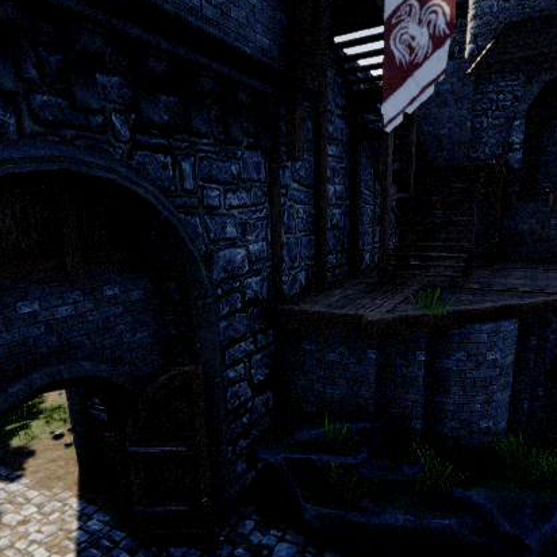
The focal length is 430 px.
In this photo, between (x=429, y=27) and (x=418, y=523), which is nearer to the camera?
(x=418, y=523)

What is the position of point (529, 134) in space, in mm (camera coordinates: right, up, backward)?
(9071, 5082, -16330)

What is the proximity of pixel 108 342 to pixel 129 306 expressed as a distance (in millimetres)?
710

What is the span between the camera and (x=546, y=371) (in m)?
15.3

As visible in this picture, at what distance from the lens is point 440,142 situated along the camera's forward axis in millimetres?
16999

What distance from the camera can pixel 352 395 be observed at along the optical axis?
29.7 ft

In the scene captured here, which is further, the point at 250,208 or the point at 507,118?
the point at 507,118

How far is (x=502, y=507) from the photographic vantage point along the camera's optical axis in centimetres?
676

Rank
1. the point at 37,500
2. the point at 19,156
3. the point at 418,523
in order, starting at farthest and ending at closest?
1. the point at 37,500
2. the point at 418,523
3. the point at 19,156

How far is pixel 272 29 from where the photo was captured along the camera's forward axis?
8.20 meters

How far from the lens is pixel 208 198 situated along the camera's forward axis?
7.56 metres

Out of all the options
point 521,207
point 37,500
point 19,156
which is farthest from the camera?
point 521,207

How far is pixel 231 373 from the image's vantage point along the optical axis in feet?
27.3

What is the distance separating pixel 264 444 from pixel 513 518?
4.54m

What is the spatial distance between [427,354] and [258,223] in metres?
4.38

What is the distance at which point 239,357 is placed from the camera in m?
8.54

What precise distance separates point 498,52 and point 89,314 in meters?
15.6

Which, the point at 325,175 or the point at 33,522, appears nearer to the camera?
the point at 33,522

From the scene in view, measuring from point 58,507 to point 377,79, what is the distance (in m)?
12.6

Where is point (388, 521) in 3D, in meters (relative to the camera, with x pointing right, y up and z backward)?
(1.90, -4.19, -6.99)

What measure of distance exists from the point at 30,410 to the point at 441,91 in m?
18.1

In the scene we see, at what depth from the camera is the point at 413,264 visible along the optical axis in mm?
10434

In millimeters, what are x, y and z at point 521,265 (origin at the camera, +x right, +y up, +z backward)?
(8049, 346, -14454)
